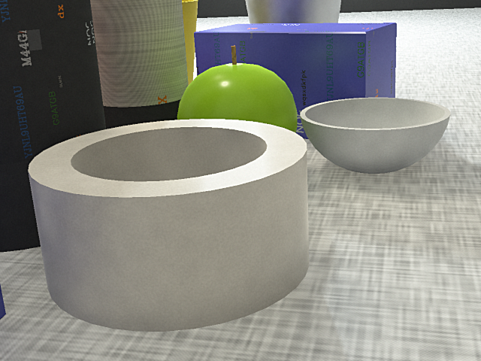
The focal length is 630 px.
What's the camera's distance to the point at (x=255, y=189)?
0.208 meters
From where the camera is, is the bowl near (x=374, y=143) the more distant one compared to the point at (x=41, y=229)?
yes
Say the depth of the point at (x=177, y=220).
0.200 meters
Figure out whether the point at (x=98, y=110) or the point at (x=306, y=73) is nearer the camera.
the point at (x=98, y=110)
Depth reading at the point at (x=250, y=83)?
0.335 meters
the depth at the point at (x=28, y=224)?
0.278 meters
